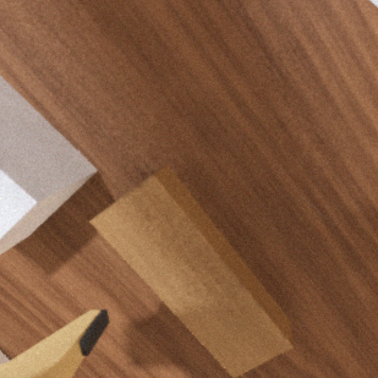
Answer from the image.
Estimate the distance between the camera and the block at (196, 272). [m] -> Around 0.136 m
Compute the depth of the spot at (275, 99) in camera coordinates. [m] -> Around 0.127 m
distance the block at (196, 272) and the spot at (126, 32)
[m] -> Around 0.094 m
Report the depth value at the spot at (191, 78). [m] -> Around 0.132 m
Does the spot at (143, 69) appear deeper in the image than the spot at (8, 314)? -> No
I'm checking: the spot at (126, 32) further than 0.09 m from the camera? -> Yes
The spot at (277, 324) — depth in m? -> Around 0.139 m
